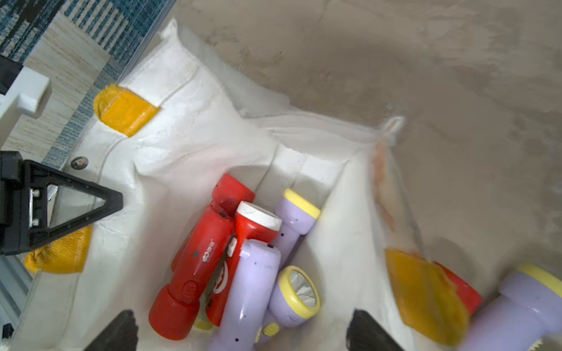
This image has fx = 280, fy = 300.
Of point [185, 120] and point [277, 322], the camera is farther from point [277, 322].
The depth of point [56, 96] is 43.8 cm.
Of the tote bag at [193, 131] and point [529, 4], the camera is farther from point [529, 4].
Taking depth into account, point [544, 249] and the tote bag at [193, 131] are 34.0 cm apart.
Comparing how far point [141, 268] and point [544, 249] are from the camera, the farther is point [544, 249].
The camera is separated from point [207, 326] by 27.9 cm.
